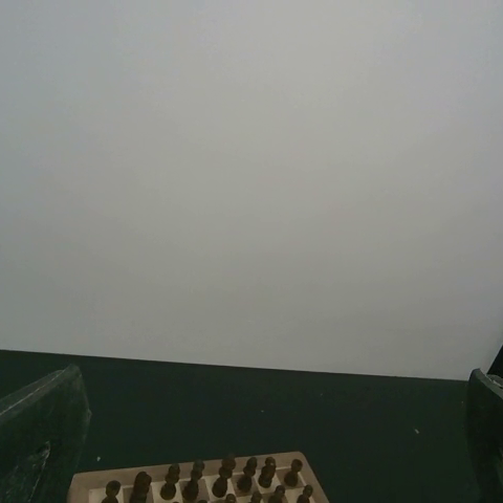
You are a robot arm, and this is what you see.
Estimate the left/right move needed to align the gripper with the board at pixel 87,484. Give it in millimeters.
200 mm to the left
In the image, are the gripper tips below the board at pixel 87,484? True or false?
false
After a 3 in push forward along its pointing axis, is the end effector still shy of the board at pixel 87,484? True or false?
true
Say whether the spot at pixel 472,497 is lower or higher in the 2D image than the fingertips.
lower
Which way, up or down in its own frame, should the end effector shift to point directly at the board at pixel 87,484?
down
